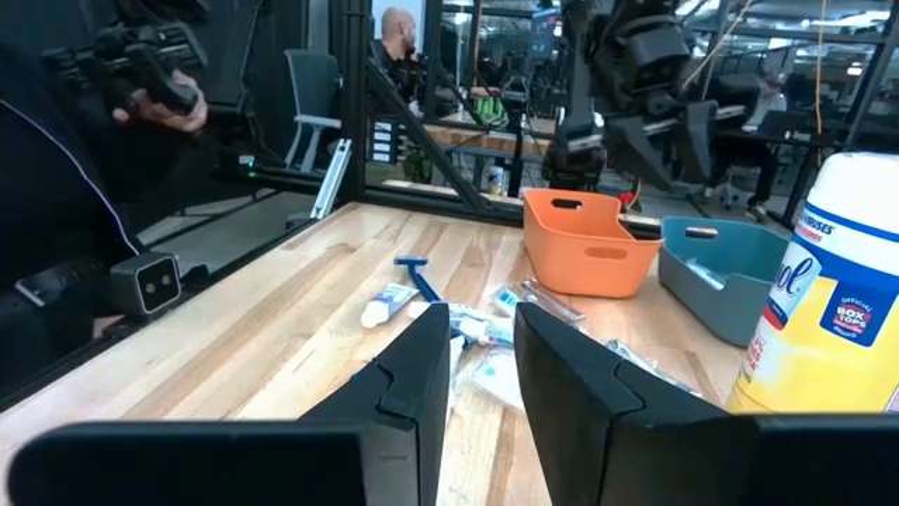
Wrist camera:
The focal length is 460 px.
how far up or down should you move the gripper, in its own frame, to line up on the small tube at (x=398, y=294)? 0.149 m down.
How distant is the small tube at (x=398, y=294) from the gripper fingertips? 0.368 m.
